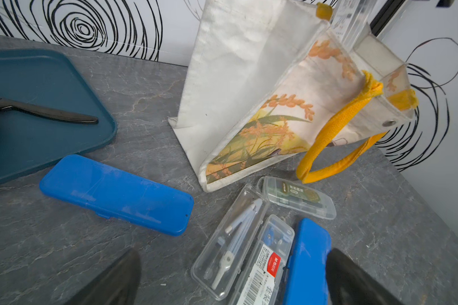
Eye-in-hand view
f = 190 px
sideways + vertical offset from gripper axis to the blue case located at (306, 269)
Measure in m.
right by 0.091, down by 0.151
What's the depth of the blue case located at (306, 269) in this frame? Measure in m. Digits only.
0.241
